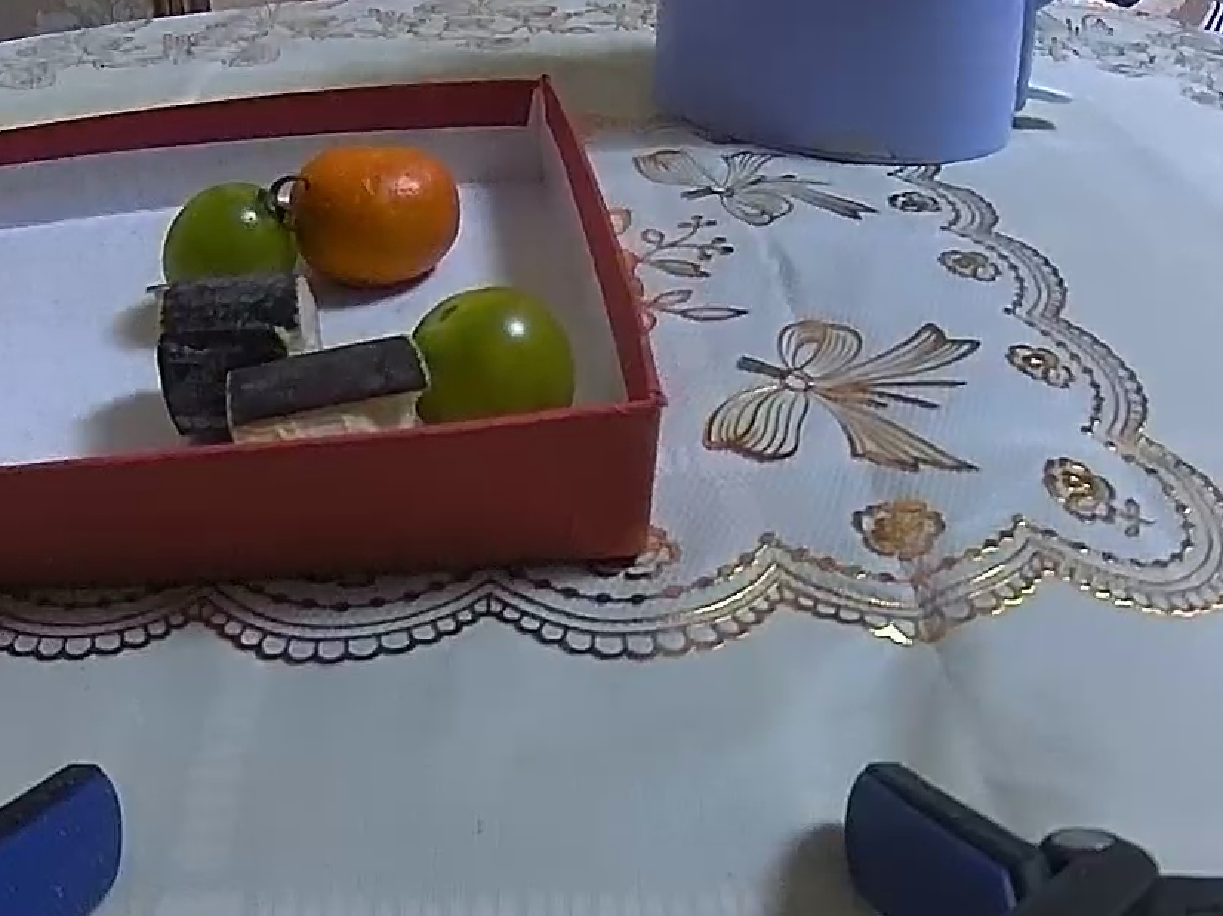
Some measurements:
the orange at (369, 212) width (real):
4.3 cm.
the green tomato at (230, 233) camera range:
25.6 cm.
